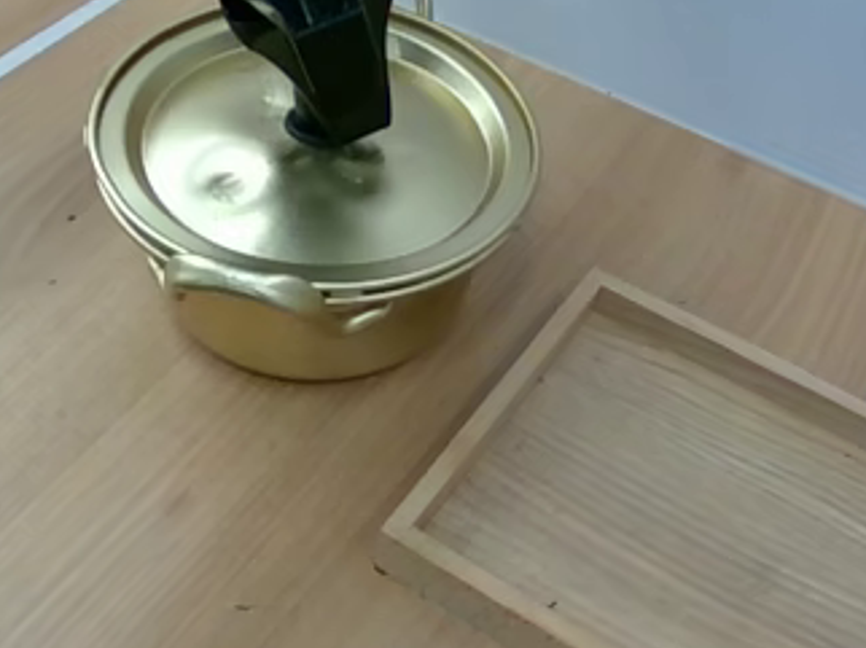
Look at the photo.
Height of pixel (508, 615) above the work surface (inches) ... 0.7
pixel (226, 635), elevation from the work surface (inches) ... 0.0
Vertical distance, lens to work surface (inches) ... 12.8
